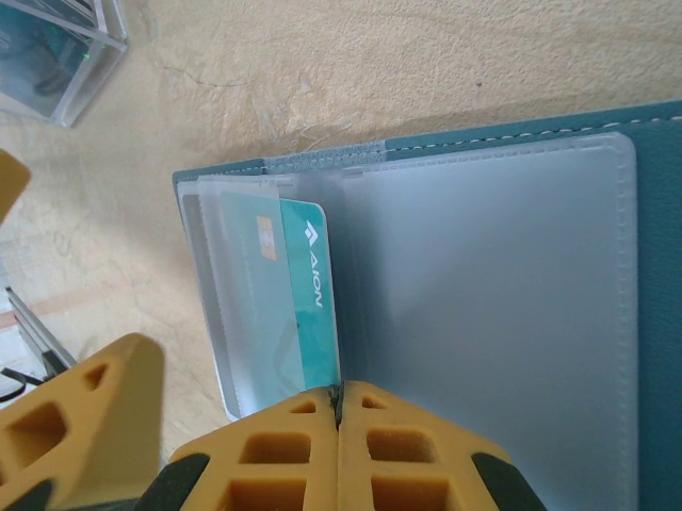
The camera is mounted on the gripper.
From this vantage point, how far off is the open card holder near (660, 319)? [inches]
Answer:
2.6 inches
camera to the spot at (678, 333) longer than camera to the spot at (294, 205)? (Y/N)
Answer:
N
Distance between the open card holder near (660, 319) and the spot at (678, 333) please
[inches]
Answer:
0.1 inches
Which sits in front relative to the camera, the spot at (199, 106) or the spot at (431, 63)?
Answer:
the spot at (431, 63)
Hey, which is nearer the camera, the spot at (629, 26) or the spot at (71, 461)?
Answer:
the spot at (629, 26)
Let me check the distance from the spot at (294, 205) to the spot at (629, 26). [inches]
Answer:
2.6 inches
